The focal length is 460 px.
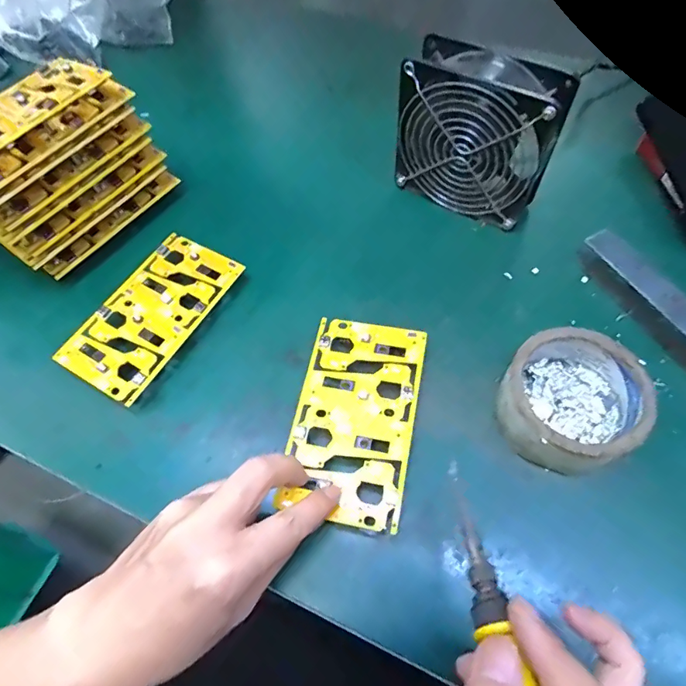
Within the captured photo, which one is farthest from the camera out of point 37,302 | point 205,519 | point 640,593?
point 37,302

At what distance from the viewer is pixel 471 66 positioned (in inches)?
13.04

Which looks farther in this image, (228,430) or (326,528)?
(228,430)

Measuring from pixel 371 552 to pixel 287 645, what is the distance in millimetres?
95

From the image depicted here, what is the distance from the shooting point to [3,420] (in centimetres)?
36.9

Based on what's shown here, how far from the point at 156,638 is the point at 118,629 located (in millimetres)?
19

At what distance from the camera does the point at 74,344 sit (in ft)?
1.149

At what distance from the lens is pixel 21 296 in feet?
1.322

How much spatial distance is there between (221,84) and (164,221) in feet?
0.760

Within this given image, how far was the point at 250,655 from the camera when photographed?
1.021 feet

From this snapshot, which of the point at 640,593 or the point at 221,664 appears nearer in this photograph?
the point at 640,593

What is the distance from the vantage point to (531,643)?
7.28 inches

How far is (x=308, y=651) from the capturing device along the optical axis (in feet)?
1.024

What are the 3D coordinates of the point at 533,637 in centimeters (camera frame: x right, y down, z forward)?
(7.7, 11.8, 18.5)

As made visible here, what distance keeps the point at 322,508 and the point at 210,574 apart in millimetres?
73

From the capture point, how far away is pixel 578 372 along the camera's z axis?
0.327 metres

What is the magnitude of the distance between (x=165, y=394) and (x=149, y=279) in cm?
9.9

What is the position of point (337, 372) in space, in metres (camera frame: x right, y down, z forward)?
(-0.004, 0.021, 0.329)

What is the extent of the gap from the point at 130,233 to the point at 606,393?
1.337 feet

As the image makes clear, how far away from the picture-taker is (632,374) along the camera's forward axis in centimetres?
29.3

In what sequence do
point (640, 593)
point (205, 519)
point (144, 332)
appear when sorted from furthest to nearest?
1. point (144, 332)
2. point (640, 593)
3. point (205, 519)

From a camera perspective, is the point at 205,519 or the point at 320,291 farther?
the point at 320,291

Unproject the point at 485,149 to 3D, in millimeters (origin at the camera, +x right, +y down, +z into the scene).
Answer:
(108, -145, 348)
